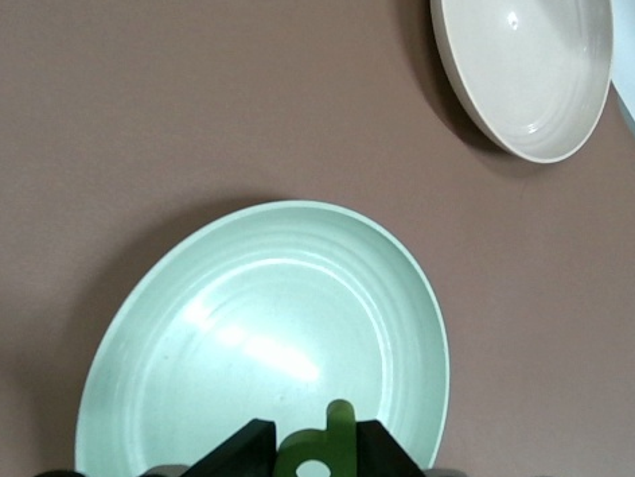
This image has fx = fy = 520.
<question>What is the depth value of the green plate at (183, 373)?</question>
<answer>~0.237 meters</answer>
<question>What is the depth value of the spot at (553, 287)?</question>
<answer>~0.402 meters</answer>
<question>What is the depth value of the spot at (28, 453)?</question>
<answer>~0.206 meters</answer>
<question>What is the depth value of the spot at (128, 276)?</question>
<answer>~0.228 meters</answer>
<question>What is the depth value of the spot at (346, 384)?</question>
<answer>~0.287 meters</answer>
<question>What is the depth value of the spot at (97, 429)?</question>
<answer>~0.204 meters</answer>
